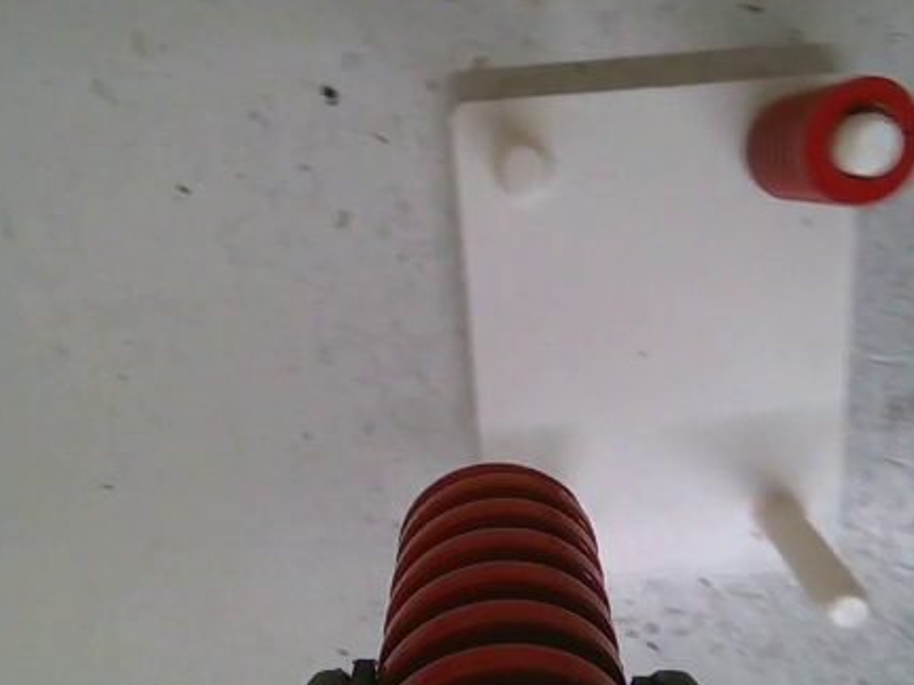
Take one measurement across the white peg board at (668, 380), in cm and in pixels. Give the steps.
Real size ≈ 15.5 cm
Endpoints: (647, 90), (683, 572)
Size in pixels = √((683 − 647)² + (572 − 90)²) = 483 px
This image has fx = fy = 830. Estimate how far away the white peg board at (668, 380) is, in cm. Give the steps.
Distance = focal length × real size / size in pixels = 830 × 15.5 / 483 = 26.6 cm
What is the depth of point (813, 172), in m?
0.196
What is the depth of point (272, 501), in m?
0.295
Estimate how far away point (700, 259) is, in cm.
25.1
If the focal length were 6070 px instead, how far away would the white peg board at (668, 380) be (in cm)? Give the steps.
Distance = focal length × real size / size in pixels = 6070 × 15.5 / 483 = 194.8 cm
